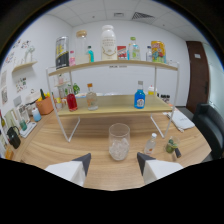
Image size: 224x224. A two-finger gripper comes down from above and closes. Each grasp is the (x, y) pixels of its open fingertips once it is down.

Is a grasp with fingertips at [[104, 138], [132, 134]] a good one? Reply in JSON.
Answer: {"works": true}

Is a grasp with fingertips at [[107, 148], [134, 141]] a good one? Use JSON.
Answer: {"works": false, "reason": "slips"}

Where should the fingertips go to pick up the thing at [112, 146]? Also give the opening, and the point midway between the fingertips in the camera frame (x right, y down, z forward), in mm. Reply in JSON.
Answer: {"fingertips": [[106, 137], [132, 136]], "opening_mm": 83, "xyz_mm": [23, 76, 262]}

